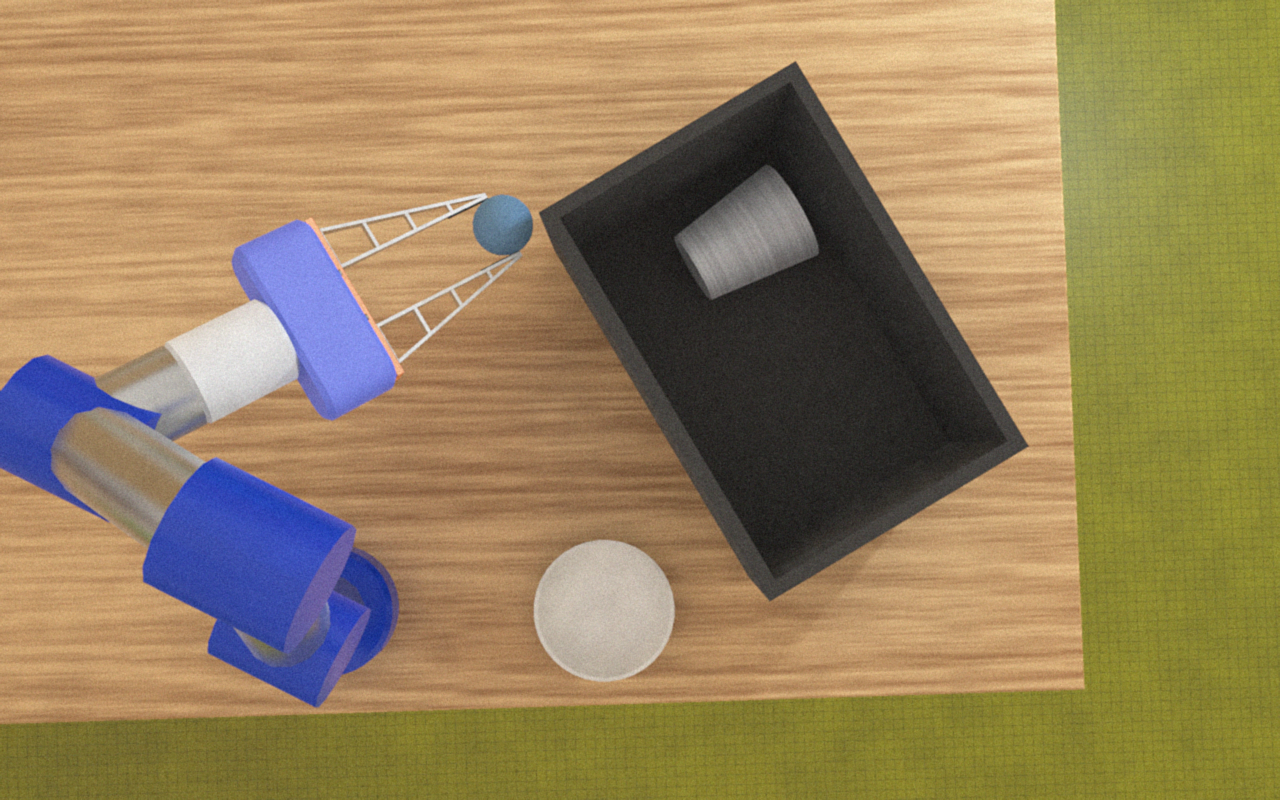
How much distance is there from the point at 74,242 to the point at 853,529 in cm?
64.9

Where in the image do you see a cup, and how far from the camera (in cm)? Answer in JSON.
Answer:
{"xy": [747, 235], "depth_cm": 98.2}

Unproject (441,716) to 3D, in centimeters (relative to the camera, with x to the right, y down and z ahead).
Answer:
(-26.4, 42.1, 177.4)

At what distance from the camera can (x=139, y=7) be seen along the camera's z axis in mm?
1065

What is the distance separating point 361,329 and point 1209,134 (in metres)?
1.372

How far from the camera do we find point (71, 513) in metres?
1.049

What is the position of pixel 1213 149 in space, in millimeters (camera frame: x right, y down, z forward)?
(776, -339, 1804)

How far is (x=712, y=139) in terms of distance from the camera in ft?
3.049

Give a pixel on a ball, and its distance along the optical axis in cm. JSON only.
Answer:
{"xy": [502, 225], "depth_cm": 92.4}

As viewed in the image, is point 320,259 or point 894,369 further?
point 894,369

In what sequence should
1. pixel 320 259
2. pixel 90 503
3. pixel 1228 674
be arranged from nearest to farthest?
pixel 90 503, pixel 320 259, pixel 1228 674

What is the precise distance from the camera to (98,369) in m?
1.054

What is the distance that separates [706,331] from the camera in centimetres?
105.2

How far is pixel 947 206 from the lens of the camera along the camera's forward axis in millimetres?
1059

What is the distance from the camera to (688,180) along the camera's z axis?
1.033 m

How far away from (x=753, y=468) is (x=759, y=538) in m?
0.055

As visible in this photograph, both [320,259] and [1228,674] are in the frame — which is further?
[1228,674]

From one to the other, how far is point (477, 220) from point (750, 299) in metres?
0.240

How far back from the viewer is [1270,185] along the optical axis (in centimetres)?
180.3
